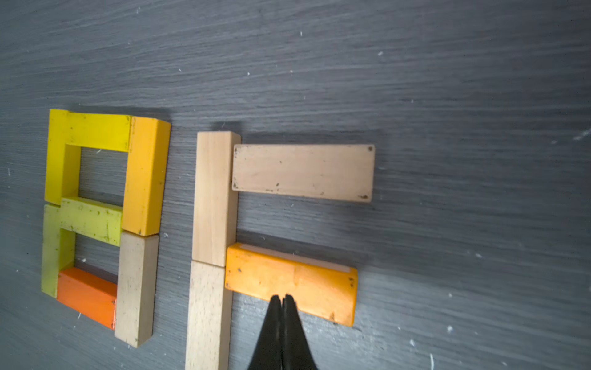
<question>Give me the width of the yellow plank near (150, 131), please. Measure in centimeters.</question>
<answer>about 3.2 cm</answer>
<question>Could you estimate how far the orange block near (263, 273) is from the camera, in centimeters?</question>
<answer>about 13.8 cm</answer>
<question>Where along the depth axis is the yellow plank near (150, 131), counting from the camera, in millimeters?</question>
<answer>about 167 mm</answer>
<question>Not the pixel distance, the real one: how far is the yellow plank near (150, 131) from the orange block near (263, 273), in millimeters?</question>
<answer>about 137 mm</answer>
